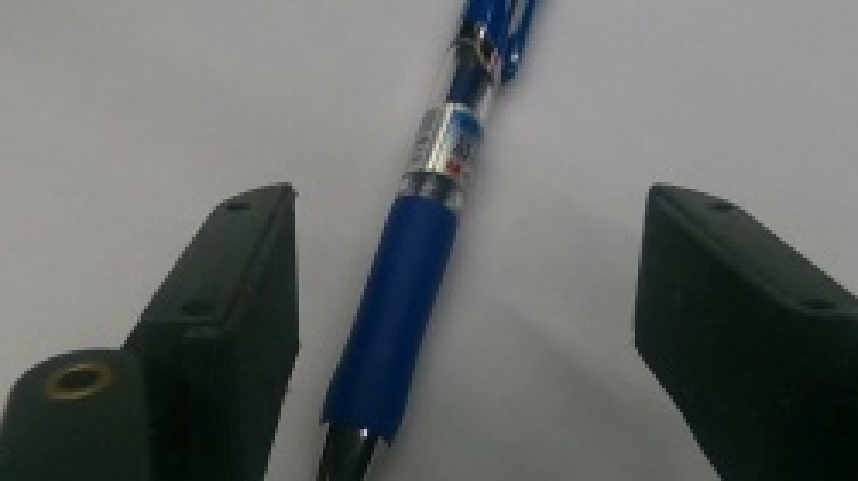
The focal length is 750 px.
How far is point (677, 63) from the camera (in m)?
0.150
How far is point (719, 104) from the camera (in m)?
0.144
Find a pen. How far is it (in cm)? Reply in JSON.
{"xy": [365, 403], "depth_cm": 10.6}
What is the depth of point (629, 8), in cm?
16.0
